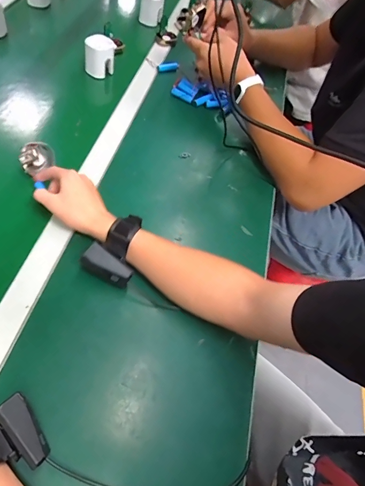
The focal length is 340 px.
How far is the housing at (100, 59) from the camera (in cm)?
76.0
